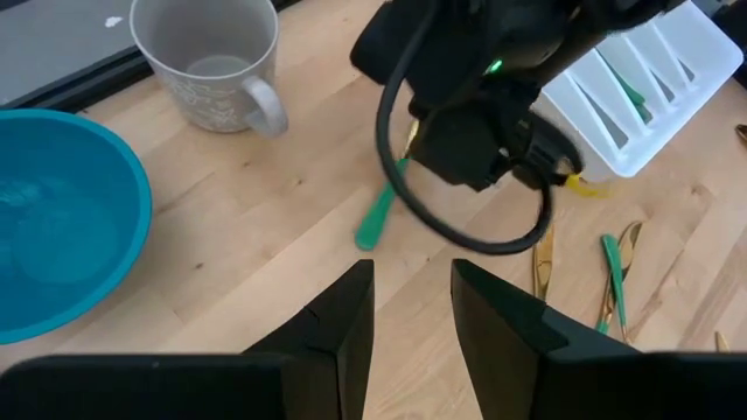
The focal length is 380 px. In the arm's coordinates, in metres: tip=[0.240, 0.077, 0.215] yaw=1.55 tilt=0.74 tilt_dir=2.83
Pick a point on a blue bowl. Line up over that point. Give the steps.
Blue bowl: at (74, 180)
Where the gripper would land: (322, 327)
Offset right in the picture ~ -0.199 m
Offset up in the picture ~ 0.105 m
Picture right, in the arm's axes = (cos(yaw), sin(yaw)) = (cos(1.55), sin(1.55)) = (0.021, 1.000)
Picture up, in the arm's axes = (-sin(yaw), cos(yaw)) = (-1.000, 0.021)
Move = offset right * picture right + offset up * picture up = -0.199 * (0.021, 1.000) + 0.105 * (-1.000, 0.021) = (-0.109, -0.197) m
Goal = tip + move = (0.240, 0.077) + (-0.109, -0.197) = (0.131, -0.120) m
Length of the move = sqrt((-0.109)**2 + (-0.197)**2) = 0.225 m
Lined up before the move (within 0.02 m)? 0.225 >= 0.02, so no
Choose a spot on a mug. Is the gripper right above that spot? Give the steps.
Mug: at (206, 40)
Where the gripper would land: (322, 327)
Offset right in the picture ~ -0.121 m
Offset up in the picture ~ 0.246 m
Picture right, in the arm's axes = (cos(yaw), sin(yaw)) = (cos(1.55), sin(1.55)) = (0.021, 1.000)
Picture up, in the arm's axes = (-sin(yaw), cos(yaw)) = (-1.000, 0.021)
Move = offset right * picture right + offset up * picture up = -0.121 * (0.021, 1.000) + 0.246 * (-1.000, 0.021) = (-0.249, -0.116) m
Goal = tip + move = (0.240, 0.077) + (-0.249, -0.116) = (-0.009, -0.039) m
Length of the move = sqrt((-0.249)**2 + (-0.116)**2) = 0.275 m
Lined up (within 0.02 m)? 0.275 >= 0.02, so no
